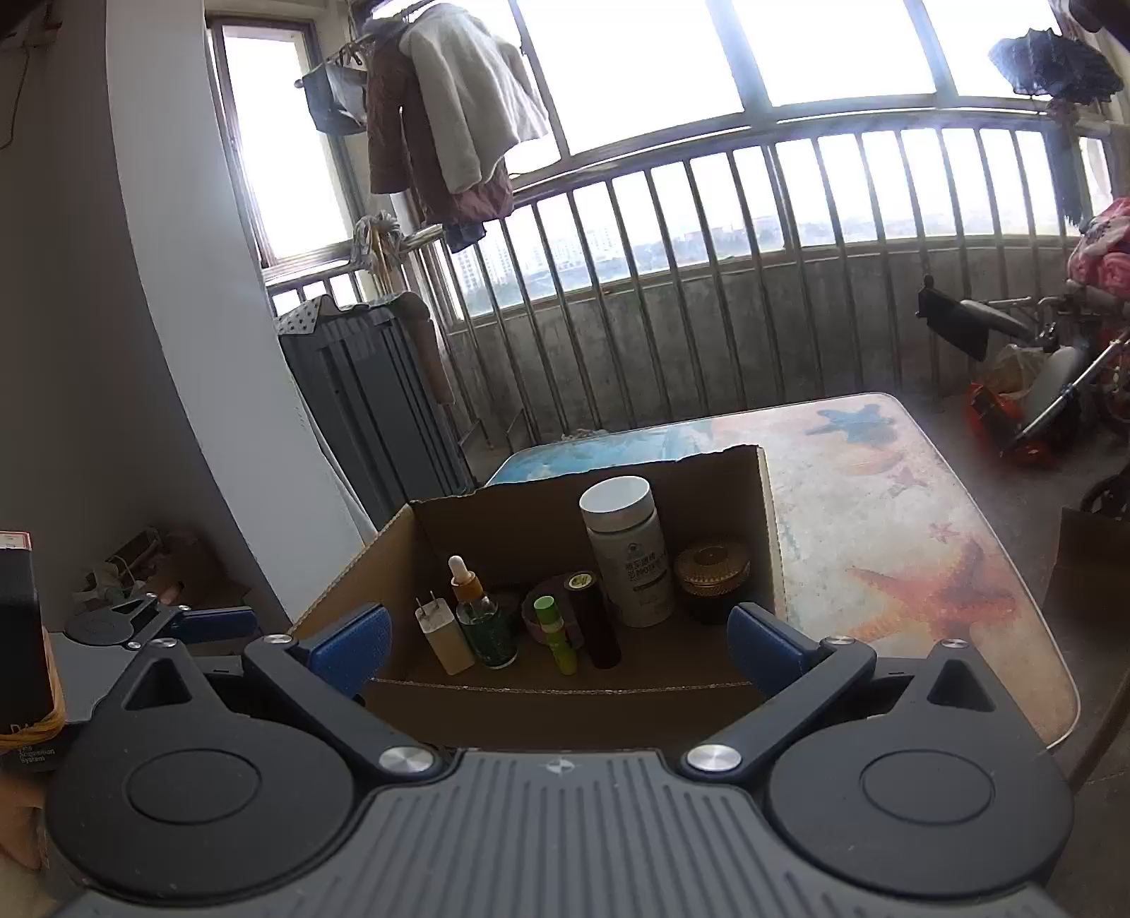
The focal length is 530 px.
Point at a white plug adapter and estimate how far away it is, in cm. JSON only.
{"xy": [443, 640], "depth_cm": 40.4}
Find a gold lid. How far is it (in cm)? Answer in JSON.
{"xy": [710, 573], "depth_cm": 37.1}
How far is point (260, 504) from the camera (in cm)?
101.3
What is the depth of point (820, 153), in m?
1.108
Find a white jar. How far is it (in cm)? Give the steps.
Pixel: (629, 551)
Edge pixels: (609, 478), (651, 626)
Apparent size = √((651 - 609)² + (626 - 478)²) = 154 px
Physical size ≈ 12.1 cm
Depth = focal length × physical size / apparent size = 530 × 12.1 / 154 = 41.6 cm
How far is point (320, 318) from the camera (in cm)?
129.6
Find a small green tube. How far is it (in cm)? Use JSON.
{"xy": [555, 633], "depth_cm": 36.8}
